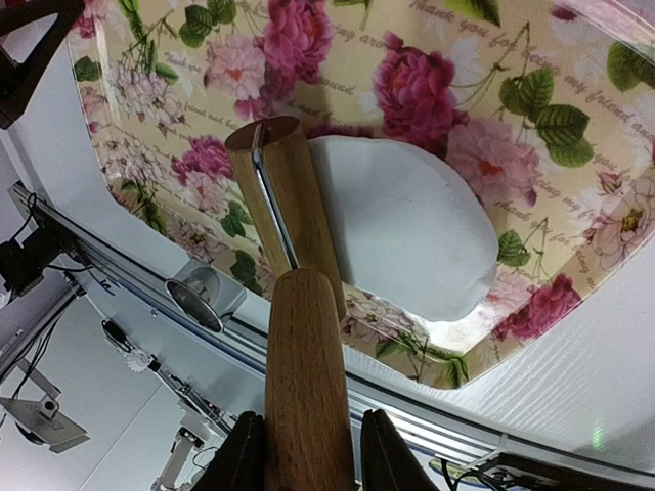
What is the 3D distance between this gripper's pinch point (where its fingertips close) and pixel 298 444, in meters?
0.02

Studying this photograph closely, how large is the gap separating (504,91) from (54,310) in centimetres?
92.3

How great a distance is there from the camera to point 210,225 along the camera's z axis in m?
0.23

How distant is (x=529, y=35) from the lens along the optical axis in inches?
2.97

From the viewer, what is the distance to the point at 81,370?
48.88 inches

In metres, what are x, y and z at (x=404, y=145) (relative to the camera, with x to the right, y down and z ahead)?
(0.029, -0.035, 0.115)

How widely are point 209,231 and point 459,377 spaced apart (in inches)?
7.49

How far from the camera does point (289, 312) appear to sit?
0.12m

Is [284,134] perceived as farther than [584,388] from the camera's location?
No

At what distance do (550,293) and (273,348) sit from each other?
11.4 centimetres

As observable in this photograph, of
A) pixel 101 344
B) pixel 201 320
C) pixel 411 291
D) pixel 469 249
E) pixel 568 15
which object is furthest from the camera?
pixel 101 344

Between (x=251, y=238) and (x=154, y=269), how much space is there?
8.24 inches

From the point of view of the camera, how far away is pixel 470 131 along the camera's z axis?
0.348 ft

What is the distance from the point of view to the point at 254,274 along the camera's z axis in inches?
9.26

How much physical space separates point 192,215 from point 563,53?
22.9 centimetres

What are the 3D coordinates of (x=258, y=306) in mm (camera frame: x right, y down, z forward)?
(-50, 49, 281)

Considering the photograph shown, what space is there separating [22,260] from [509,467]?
683 mm

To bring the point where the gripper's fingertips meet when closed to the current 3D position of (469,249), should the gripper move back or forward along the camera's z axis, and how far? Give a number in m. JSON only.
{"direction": "forward", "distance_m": 0.029}

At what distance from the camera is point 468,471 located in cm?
28.7

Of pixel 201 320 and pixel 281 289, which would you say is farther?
pixel 201 320

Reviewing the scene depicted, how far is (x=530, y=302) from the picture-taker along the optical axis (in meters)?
0.14

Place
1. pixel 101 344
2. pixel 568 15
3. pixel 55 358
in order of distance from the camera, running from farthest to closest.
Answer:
pixel 101 344
pixel 55 358
pixel 568 15

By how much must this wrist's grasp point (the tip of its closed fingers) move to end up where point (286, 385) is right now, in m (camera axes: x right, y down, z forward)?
(-0.012, -0.012, 0.000)

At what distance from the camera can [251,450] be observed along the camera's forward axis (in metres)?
0.07

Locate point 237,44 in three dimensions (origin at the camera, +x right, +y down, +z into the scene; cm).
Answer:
(-3.3, -8.2, 12.4)

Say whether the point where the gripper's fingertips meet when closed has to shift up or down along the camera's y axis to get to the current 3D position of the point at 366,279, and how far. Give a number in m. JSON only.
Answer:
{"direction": "up", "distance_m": 0.036}
